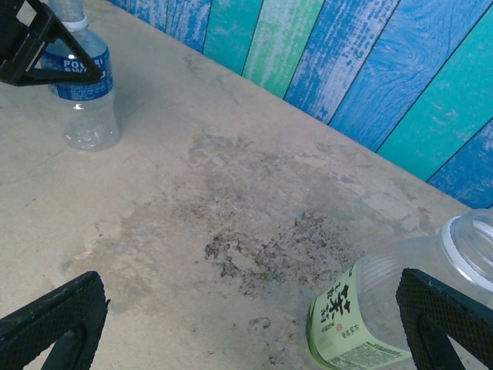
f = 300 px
Prompt: Measuring x from the photo's centre, increasing to the left, is the green-label bottle at (362, 304)'s horizontal error negative or positive?
Response: Negative.

Prompt: To list the green-label bottle at (362, 304) after the blue label at (81, 88) when naming things across the image from one edge to the other, which edge, right or left, do you begin at?
Response: Left.

Prompt: Would the green-label bottle at (362, 304) need a longer hook than the blue label at (81, 88) to pull it in to the camera?
Response: No.

Prompt: In image coordinates where y increases downward, which object has the smaller y value: the green-label bottle at (362, 304) or the blue label at (81, 88)?
Response: The blue label.

